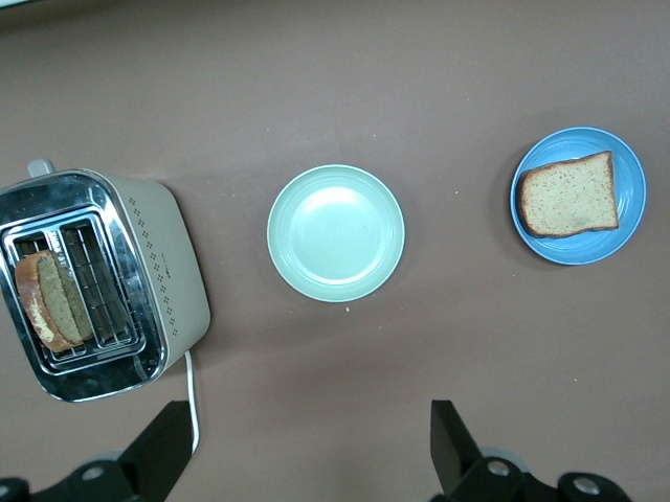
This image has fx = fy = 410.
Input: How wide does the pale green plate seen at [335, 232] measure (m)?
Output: 0.198
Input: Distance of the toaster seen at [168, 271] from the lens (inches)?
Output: 19.3
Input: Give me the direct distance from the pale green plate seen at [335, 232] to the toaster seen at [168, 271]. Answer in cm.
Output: 23.6
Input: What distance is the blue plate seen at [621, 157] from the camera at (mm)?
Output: 586
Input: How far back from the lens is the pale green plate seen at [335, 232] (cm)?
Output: 60.0
